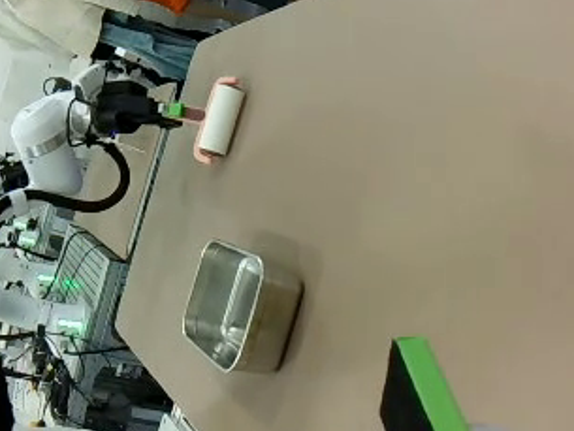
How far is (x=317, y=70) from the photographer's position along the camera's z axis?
82.4 cm

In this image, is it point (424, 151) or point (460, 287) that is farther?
point (424, 151)

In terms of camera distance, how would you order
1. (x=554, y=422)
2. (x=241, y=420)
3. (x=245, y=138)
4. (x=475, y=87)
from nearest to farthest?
1. (x=554, y=422)
2. (x=475, y=87)
3. (x=241, y=420)
4. (x=245, y=138)

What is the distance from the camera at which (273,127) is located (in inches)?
35.13

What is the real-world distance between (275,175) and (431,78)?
0.942ft

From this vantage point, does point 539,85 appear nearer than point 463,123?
Yes

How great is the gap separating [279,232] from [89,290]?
1.597 metres

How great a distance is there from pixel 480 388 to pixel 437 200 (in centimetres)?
16.9

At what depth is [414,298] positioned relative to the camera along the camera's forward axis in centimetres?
55.8

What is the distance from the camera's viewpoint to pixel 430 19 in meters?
0.635

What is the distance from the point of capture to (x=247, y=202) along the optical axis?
0.901 metres

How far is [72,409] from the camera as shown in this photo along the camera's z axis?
83.42 inches

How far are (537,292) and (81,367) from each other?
6.167 feet

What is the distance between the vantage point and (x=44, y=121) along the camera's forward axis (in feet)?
3.590

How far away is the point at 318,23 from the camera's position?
2.777ft

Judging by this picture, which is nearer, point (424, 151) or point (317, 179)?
point (424, 151)

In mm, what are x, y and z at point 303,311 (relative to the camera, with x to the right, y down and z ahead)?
(18, 99, 701)

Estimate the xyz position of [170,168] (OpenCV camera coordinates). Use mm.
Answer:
(-212, -85, 1234)

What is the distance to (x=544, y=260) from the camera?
1.462 feet

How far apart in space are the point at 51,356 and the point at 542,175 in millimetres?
2056

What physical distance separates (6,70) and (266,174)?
4401mm

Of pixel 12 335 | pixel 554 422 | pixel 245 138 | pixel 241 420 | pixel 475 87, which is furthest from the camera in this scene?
pixel 12 335

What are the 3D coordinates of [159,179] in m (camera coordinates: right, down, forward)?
(-0.242, -0.067, 1.279)
